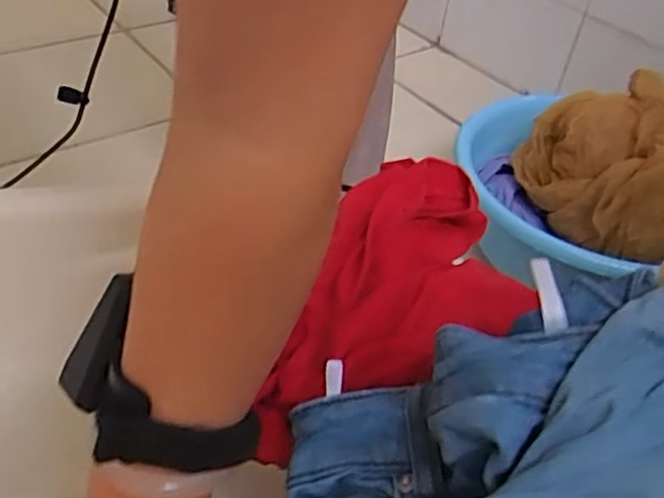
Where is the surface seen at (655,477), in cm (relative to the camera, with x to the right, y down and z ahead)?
(9.7, 6.8, 20.2)

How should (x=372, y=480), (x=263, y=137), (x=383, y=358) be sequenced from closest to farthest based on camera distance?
(x=263, y=137) < (x=372, y=480) < (x=383, y=358)

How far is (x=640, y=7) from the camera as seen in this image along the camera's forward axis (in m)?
0.858

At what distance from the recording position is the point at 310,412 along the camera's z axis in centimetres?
32.1

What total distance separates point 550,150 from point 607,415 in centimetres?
51.0

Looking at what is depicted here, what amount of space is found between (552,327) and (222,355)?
5.04 inches

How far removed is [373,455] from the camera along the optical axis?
0.303 m

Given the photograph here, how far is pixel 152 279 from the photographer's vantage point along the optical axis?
26.6 cm

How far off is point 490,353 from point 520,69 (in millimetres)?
839

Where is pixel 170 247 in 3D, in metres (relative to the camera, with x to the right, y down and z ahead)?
(-0.063, -0.001, 0.257)

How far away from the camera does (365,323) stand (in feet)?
1.149

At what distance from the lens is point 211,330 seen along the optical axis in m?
0.253

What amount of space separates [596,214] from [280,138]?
1.650ft

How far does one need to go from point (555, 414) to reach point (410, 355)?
112 millimetres

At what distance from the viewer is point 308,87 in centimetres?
20.1

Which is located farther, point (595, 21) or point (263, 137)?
point (595, 21)

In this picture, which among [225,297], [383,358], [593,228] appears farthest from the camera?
[593,228]

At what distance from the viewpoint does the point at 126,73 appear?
41.27 inches

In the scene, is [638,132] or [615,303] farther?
[638,132]

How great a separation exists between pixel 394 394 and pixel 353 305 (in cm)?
6.4

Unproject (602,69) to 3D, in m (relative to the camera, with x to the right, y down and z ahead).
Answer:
(0.365, -0.243, 0.885)

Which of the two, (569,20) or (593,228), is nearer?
(593,228)

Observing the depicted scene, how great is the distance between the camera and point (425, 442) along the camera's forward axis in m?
0.287
